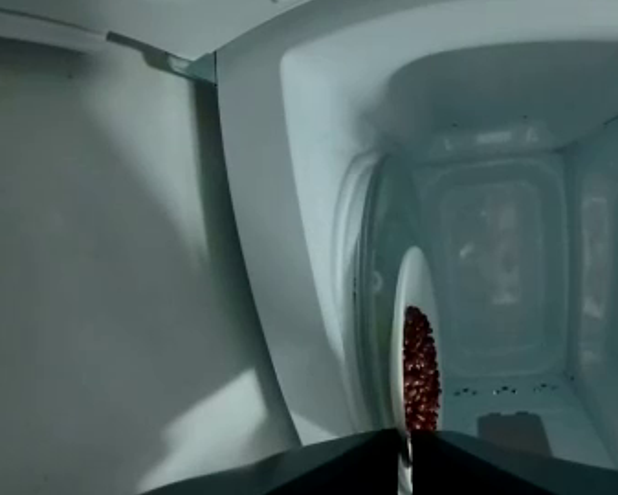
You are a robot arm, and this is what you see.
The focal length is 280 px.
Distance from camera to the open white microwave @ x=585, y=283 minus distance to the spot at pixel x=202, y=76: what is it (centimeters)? 9.7 cm
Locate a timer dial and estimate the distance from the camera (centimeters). not visible
